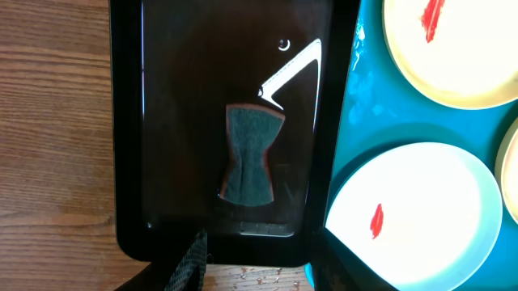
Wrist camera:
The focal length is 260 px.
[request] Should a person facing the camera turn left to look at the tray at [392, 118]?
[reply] yes
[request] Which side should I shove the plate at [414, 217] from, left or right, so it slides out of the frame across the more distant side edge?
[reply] right
